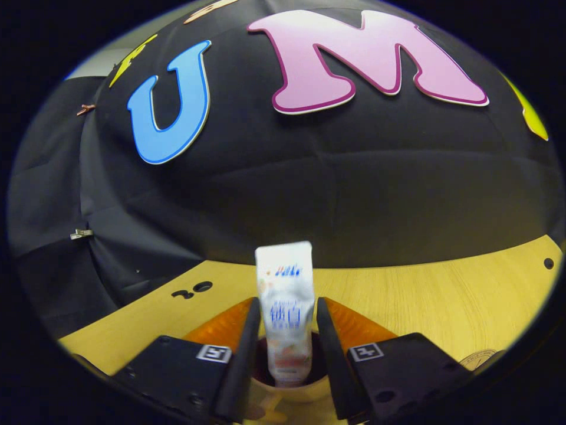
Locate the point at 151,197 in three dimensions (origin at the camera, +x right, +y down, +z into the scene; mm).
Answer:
(-378, -52, 447)

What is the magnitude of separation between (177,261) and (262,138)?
0.508m

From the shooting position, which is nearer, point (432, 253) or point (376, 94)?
point (376, 94)

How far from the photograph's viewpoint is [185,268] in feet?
1.719

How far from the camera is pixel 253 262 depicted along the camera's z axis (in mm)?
461

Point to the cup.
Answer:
(290, 394)

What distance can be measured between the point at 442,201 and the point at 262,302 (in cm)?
31.2

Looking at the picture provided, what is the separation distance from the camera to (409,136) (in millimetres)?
203

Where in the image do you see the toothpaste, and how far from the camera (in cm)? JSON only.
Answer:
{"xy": [285, 307], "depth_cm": 11.7}

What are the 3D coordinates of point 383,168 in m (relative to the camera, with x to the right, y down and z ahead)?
(0.147, -0.074, 0.243)

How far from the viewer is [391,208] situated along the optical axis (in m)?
0.273

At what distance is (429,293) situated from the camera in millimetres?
224

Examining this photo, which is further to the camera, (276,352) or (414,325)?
(414,325)

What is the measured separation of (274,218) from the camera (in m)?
0.358

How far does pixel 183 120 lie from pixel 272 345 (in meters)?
0.402

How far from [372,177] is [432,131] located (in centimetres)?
13.2

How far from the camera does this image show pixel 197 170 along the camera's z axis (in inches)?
13.52

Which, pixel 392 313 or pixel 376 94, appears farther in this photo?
pixel 392 313

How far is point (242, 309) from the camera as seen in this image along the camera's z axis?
0.390 feet
